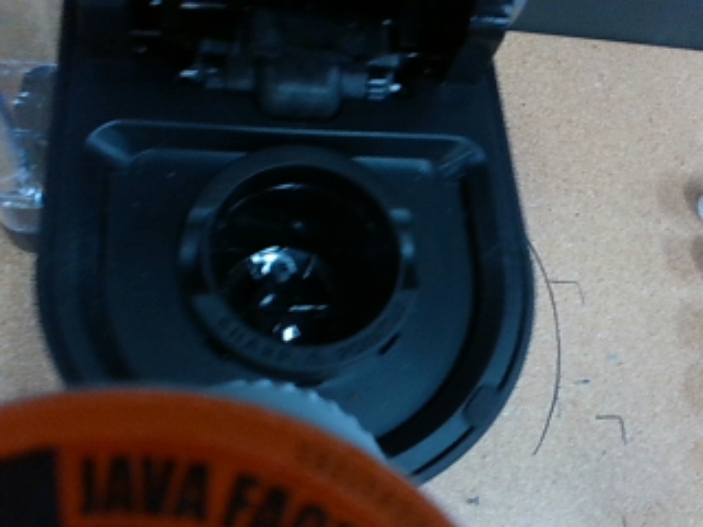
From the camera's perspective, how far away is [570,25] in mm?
581

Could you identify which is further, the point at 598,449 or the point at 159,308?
the point at 598,449

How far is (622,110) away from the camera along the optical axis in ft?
1.885

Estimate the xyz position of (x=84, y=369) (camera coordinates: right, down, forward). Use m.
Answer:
(-0.058, 0.022, 0.140)

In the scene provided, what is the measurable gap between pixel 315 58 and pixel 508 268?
7.3 centimetres

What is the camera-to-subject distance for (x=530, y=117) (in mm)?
549

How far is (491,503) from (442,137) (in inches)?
12.04

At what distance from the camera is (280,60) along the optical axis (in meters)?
0.169

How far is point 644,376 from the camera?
48.1 centimetres

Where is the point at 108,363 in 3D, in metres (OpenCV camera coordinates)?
(-0.054, 0.022, 0.145)

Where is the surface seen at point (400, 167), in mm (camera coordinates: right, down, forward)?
(11, -27, 189)

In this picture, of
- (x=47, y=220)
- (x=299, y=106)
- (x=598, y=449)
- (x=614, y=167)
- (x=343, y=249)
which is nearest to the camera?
(x=47, y=220)

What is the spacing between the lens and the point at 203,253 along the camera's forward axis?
0.158m

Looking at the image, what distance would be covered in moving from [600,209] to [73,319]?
0.461 metres

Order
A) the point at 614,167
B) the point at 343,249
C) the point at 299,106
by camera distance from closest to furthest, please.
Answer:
the point at 299,106, the point at 343,249, the point at 614,167

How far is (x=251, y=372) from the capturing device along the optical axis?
156 mm

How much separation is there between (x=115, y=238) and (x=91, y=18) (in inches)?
2.00

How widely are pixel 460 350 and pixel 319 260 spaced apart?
0.057 metres

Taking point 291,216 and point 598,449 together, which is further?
point 598,449

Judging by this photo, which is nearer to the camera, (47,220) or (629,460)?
(47,220)

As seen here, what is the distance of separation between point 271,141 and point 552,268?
0.364 metres

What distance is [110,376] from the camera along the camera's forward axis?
0.468 ft

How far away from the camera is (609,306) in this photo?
497 millimetres
